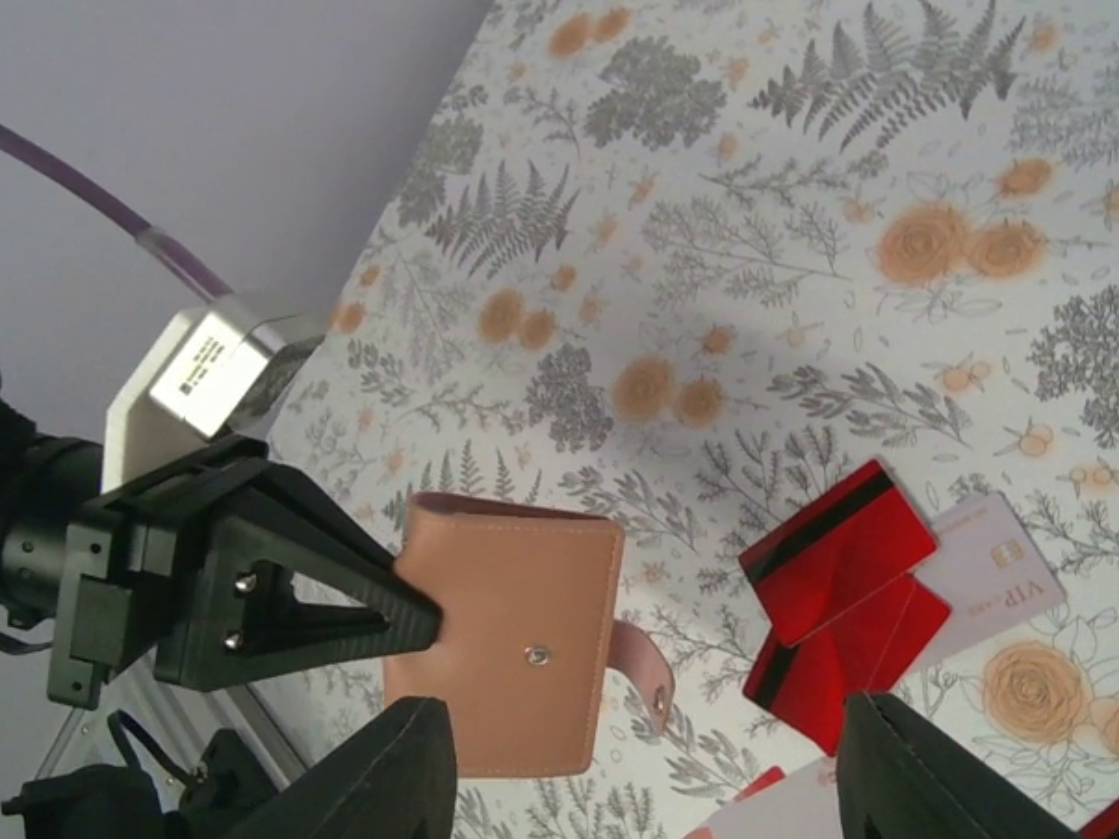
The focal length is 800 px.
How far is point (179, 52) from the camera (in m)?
0.59
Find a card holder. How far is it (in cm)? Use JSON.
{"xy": [513, 565], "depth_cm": 27.4}
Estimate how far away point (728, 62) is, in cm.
51.7
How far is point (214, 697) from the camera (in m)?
0.61
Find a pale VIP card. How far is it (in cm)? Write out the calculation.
Position in the image: (988, 574)
Opposite edges: (933, 522), (990, 637)
Apparent span = sqrt((990 - 933)**2 + (637 - 522)**2) = 128 px
True span ~ 5.4 cm
Distance from the camera = focal length * true span / apparent span = 800 * 5.4 / 128 = 33.8 cm
